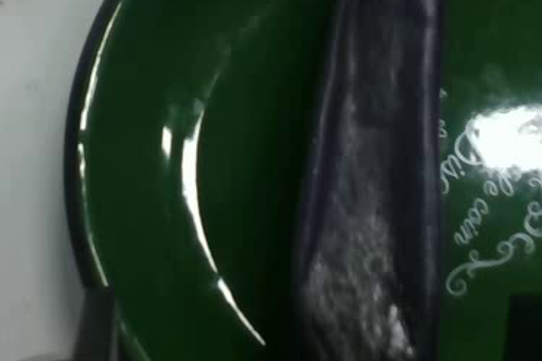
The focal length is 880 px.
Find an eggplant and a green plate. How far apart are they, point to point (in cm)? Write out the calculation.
Eggplant: pixel (366, 283), depth ≈ 22.6 cm
Green plate: pixel (188, 120), depth ≈ 27.0 cm
Difference in the image plane ≈ 6.2 cm
Depth difference = 27.0 - 22.6 = 4.4 cm
Distance = √(difference in the image plane² + depth difference²) = √(6.2² + 4.4²) = 7.6 cm
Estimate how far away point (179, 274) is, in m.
0.26
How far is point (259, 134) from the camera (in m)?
0.27
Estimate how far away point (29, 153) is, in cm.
28.6
